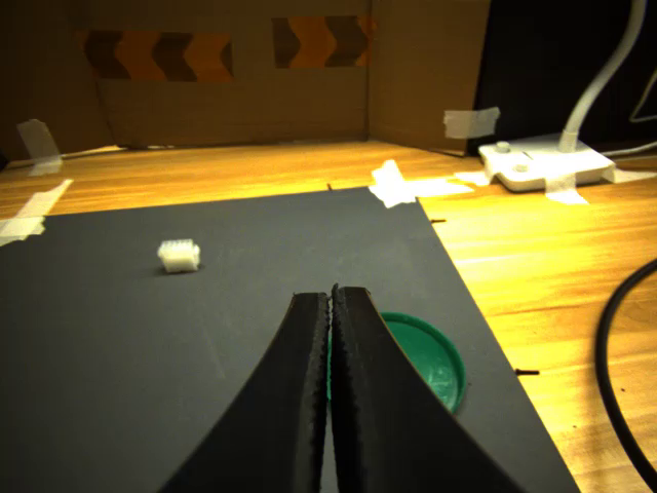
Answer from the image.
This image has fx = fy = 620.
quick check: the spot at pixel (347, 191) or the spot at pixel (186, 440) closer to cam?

It's the spot at pixel (186, 440).

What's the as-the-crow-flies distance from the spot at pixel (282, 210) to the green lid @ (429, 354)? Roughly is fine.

It's about 8 inches.

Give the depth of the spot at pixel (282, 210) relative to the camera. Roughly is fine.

About 21 inches from the camera.

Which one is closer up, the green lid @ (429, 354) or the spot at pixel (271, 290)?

The green lid @ (429, 354), I think.

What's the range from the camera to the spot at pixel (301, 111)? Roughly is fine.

Approximately 25 inches.

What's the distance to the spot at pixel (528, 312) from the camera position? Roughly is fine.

Its depth is about 16 inches.

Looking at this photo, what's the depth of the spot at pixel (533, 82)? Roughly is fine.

I'd estimate 22 inches.

